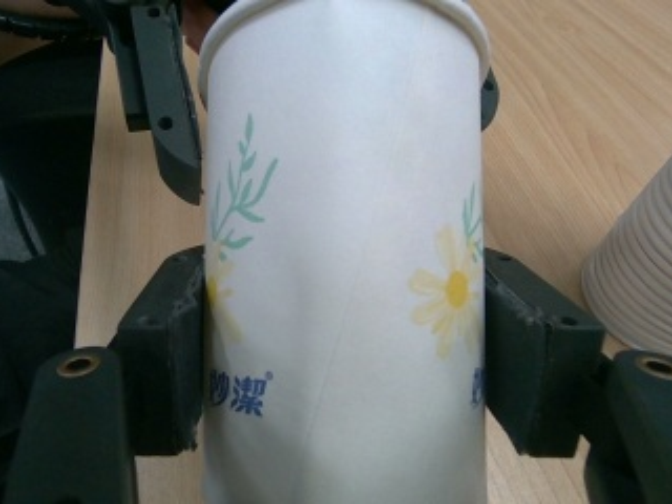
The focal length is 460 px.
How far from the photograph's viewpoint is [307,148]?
74 millimetres

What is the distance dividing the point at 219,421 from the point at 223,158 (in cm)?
4.8

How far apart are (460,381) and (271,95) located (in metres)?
0.059

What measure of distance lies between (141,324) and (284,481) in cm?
3.5

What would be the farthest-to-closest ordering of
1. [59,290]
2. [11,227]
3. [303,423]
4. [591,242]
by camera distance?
[11,227] → [59,290] → [591,242] → [303,423]

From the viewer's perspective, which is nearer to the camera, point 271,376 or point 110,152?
point 271,376

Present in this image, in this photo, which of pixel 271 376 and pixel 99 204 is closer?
pixel 271 376

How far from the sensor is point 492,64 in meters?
0.379

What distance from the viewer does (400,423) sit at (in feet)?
0.245

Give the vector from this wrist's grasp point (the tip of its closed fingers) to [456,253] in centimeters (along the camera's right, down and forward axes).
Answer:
(2.2, -0.6, -3.3)

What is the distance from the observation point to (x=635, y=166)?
0.308 m

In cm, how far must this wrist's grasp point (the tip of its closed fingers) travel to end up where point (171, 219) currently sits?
18.4

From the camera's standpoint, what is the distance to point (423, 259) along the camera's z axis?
0.249 ft

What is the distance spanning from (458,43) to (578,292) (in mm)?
201

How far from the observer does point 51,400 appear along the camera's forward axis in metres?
0.057

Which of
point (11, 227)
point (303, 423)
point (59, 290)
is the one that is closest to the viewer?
point (303, 423)

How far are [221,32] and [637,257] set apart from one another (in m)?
0.200

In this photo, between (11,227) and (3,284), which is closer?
(3,284)

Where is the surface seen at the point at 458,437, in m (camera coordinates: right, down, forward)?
(0.021, 0.032, 0.081)

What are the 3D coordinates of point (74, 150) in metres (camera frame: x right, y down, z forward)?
(-0.227, -0.088, 0.375)

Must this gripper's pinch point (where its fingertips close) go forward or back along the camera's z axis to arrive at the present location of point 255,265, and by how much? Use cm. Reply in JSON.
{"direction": "back", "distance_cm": 3.7}

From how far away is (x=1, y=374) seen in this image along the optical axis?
9.33 inches

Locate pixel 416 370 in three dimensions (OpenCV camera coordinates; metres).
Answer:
(0.013, 0.019, 0.075)

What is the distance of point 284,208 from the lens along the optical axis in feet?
0.245

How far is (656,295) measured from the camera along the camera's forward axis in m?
0.204

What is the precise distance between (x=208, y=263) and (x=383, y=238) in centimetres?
3.4

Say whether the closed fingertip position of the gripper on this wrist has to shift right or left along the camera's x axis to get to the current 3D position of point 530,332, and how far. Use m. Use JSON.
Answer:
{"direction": "right", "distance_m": 0.033}
